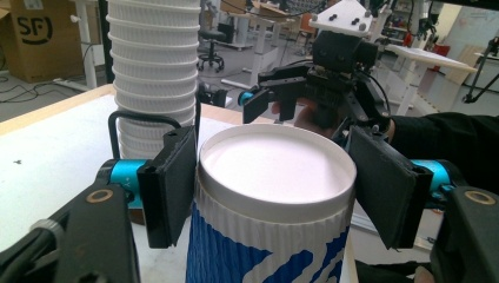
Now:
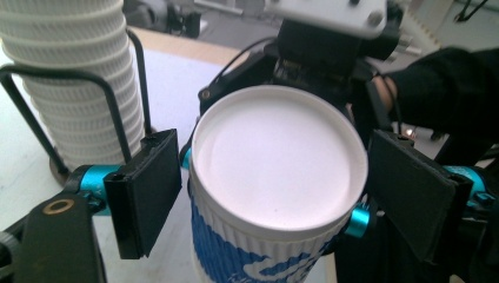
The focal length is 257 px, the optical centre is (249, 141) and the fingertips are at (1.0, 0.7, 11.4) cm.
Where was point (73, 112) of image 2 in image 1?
[150, 148]
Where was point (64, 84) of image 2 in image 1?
[150, 125]
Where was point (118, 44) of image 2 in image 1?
[190, 101]
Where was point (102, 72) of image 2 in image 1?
[177, 119]
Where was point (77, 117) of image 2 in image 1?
[151, 152]
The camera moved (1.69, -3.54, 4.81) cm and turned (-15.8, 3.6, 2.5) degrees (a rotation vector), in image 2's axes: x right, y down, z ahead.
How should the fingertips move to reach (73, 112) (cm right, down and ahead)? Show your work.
In image 1: (150, 148)
Lens distortion: small
With the camera's turn undone = (150, 148) rotated by (15.8, -3.6, -2.5) degrees = (126, 80)
Disparity in x = 126 - 73 = 53 px
Pixels from centre = 126 - 249 = -123 px
Depth = (focal length * move right - pixels from centre * move ahead) / disparity = (257 * 1.69 - (-123) * 4.81) / 53 = (434.33 - (-591.63)) / 53 = 1025.96 / 53 = 19.4 cm
Right of the camera ~ -13.5 cm
Down from the camera ~ -2.2 cm
Offset = (right, down, depth) - fingertips = (-13.5, -2.2, 19.4) - (1.0, 0.7, 11.4) = (-14.5, -2.9, 8.0) cm
Between the fingers? no
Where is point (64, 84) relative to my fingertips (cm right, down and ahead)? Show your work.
In image 1: (150, 125)
Lens distortion: small
With the camera's turn undone = (150, 125) rotated by (15.8, -3.6, -2.5) degrees = (122, 54)
Disparity in x = 122 - 64 = 58 px
Pixels from centre = 122 - 249 = -127 px
Depth = (focal length * move right - pixels from centre * move ahead) / disparity = (257 * 1.69 - (-127) * 4.81) / 58 = (434.33 - (-610.87)) / 58 = 1045.2 / 58 = 18.0 cm
Right of the camera ~ -13.2 cm
Down from the camera ~ -4.0 cm
Offset = (right, down, depth) - fingertips = (-13.2, -4.0, 18.0) - (1.0, 0.7, 11.4) = (-14.2, -4.7, 6.6) cm
Between the fingers? no
